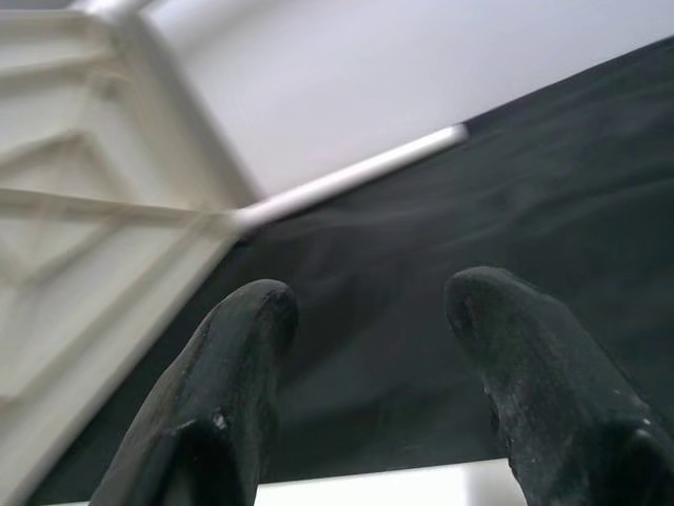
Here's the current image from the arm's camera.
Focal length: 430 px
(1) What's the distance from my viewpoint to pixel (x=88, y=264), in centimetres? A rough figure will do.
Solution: approximately 44 cm
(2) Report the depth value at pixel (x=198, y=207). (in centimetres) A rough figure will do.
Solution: approximately 63 cm
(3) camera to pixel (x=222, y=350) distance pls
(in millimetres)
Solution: approximately 67 mm
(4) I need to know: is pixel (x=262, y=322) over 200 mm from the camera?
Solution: no
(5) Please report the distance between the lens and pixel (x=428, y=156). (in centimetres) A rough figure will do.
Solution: approximately 55 cm
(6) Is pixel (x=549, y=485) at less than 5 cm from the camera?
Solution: no
